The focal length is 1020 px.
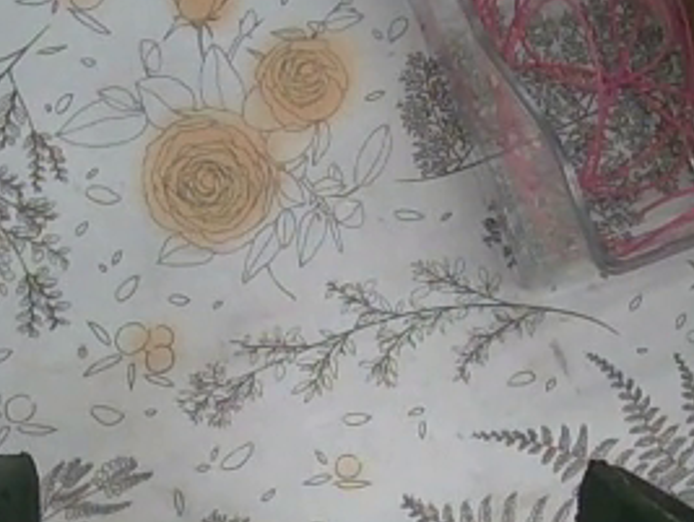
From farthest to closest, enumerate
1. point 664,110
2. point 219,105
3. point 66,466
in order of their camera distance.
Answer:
point 664,110 > point 219,105 > point 66,466

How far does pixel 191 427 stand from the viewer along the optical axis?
0.944 feet

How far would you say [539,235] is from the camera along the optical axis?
0.30 metres

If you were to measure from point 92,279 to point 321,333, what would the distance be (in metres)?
0.07

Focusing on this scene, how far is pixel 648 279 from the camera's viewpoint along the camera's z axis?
318 millimetres

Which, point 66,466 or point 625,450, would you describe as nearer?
point 66,466

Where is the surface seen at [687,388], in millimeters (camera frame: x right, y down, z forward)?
(105, 40, 314)

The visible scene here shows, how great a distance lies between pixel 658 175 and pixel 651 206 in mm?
10

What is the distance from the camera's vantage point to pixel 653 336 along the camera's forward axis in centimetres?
31.5

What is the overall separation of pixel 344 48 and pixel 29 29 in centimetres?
9.2

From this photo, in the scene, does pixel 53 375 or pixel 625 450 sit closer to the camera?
pixel 53 375

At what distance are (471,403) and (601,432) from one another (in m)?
0.04

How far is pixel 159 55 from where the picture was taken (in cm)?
30.3

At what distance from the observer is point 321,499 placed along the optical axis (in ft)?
0.95

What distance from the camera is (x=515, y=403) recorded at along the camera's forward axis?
305 mm

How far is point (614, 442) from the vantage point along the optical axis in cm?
30.8

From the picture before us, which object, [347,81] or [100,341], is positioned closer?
[100,341]

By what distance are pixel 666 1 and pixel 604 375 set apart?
0.12 metres

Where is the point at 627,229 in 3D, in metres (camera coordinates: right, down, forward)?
(0.086, -0.009, 0.318)

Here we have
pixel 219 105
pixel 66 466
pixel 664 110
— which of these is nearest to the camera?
pixel 66 466

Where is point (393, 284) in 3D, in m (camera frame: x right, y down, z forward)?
(0.014, 0.007, 0.304)

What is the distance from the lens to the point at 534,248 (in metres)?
0.31
